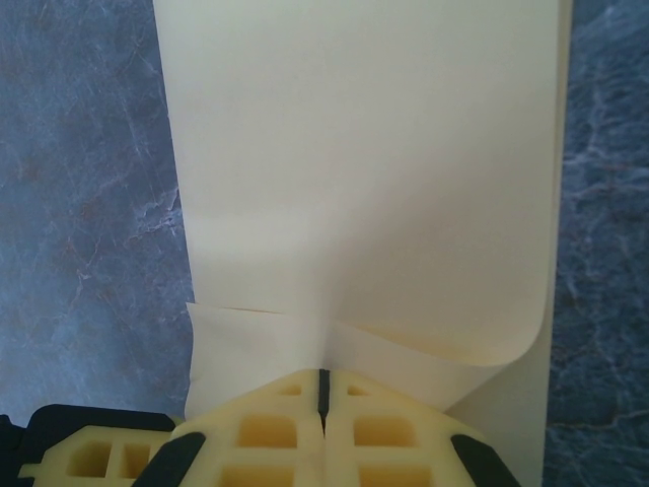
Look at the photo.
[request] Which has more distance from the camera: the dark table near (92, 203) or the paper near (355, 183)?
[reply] dark table
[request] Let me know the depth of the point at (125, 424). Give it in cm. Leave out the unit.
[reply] 12.1
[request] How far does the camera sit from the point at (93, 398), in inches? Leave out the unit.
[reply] 8.0
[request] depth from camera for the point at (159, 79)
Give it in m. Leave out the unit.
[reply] 0.109
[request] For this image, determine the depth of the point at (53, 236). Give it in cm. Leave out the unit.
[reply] 18.7
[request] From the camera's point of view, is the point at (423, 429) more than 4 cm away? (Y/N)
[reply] Y
